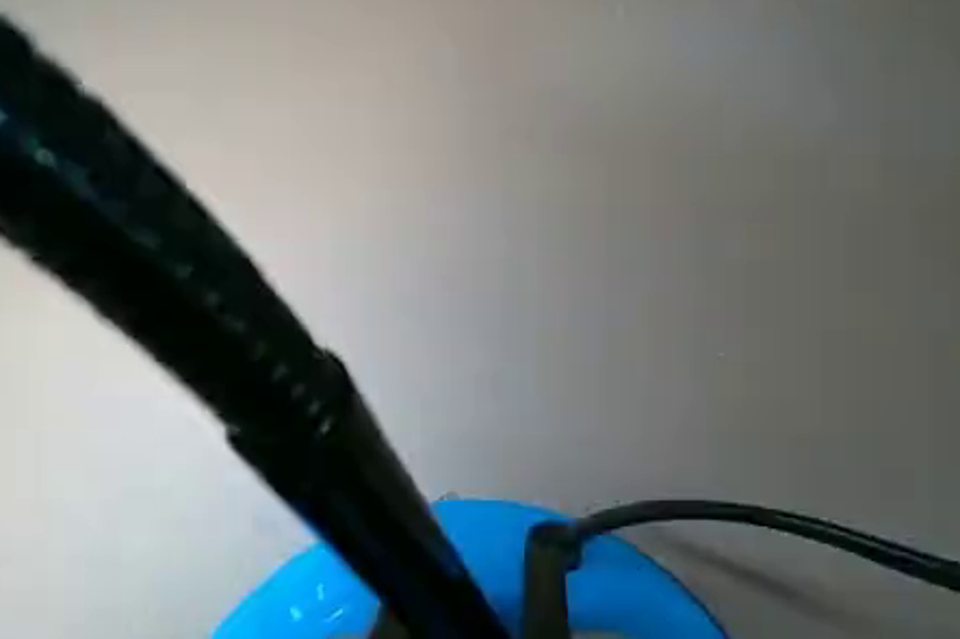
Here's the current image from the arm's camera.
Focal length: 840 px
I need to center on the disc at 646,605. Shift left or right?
Right
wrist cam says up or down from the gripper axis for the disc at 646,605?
Down
